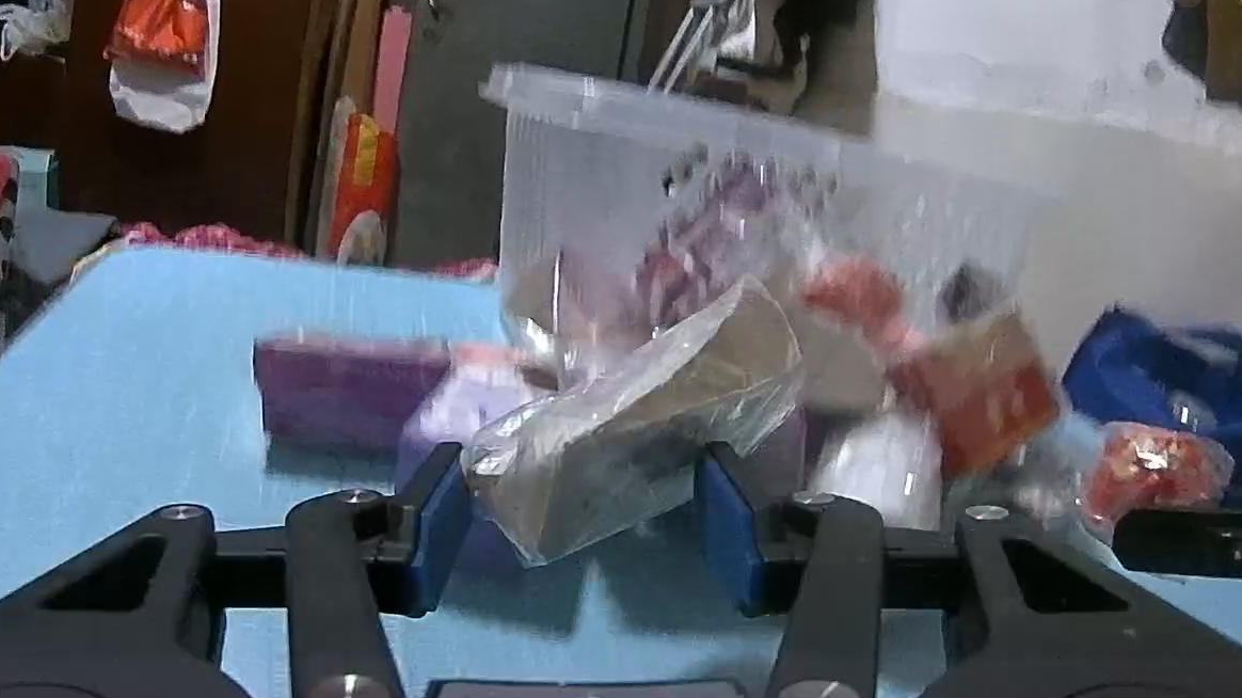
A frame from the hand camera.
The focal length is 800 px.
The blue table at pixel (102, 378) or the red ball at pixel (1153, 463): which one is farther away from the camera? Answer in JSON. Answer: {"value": "blue table"}
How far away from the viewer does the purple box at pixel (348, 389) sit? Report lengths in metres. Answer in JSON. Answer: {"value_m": 0.248}
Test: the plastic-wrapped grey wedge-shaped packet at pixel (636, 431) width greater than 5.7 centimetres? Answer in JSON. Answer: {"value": false}
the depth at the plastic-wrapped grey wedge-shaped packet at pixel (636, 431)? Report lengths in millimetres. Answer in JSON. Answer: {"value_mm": 142}
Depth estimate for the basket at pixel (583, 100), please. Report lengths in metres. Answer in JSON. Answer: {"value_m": 0.286}
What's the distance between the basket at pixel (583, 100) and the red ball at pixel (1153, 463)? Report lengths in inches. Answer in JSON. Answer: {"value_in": 9.1}
